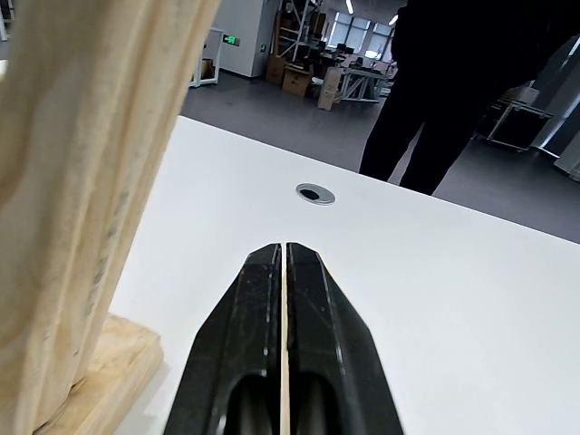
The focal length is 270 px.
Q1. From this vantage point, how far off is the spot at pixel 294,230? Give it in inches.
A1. 12.0

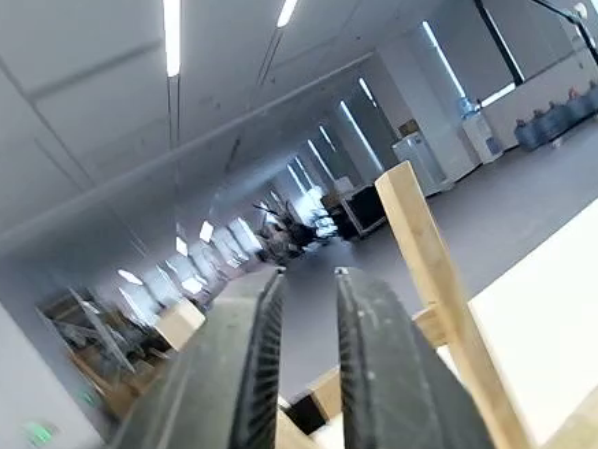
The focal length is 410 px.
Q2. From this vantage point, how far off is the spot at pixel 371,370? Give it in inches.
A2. 2.4

